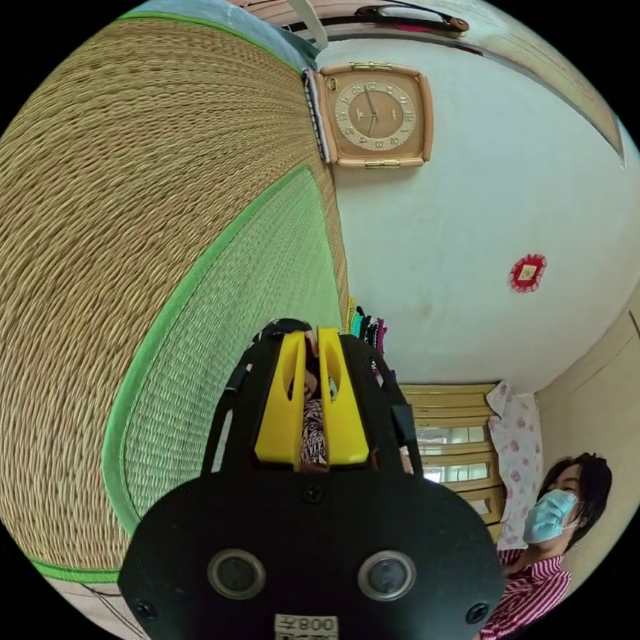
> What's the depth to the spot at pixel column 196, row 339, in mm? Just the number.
152
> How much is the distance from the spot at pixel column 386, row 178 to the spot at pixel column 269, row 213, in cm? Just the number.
71.4
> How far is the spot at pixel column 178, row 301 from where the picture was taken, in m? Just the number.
0.134
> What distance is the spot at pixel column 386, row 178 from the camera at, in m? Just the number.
0.730
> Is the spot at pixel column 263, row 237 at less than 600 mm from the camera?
yep
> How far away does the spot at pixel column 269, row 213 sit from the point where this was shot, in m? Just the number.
0.278
